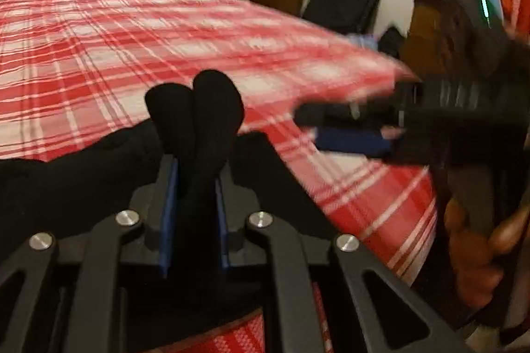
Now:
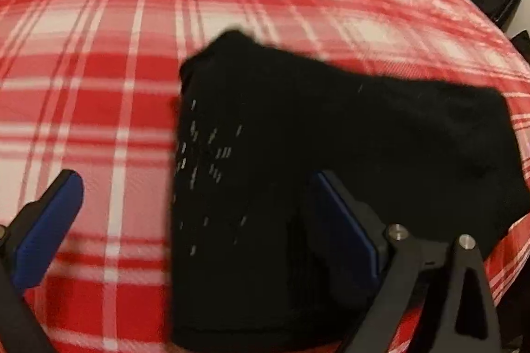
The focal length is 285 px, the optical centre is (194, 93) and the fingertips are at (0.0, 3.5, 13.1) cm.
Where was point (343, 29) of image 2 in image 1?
[108, 109]
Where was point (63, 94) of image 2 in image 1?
out of view
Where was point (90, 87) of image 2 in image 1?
out of view
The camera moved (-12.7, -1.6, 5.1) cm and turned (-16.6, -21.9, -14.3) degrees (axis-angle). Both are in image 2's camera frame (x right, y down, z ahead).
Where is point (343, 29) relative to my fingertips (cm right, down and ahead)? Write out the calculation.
In image 1: (108, 109)
Lens distortion: too large to triangulate
Depth ≈ 27.2 cm
Right of the camera ≈ 16.1 cm
Down from the camera ≈ -6.9 cm
From the fingertips = (right, down, depth) - fingertips = (16.1, -6.9, 27.2) - (0.0, 3.5, 13.1) = (16.1, -10.4, 14.1) cm
Is that point where the fingertips would close? no
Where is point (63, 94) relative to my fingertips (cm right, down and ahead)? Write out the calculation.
In image 1: out of view, so can't triangulate
Depth ≈ 18.9 cm
Right of the camera ≈ -9.4 cm
Down from the camera ≈ 0.1 cm
From the fingertips = (right, down, depth) - fingertips = (-9.4, 0.1, 18.9) - (0.0, 3.5, 13.1) = (-9.4, -3.4, 5.8) cm
Is that point where the fingertips would close? no
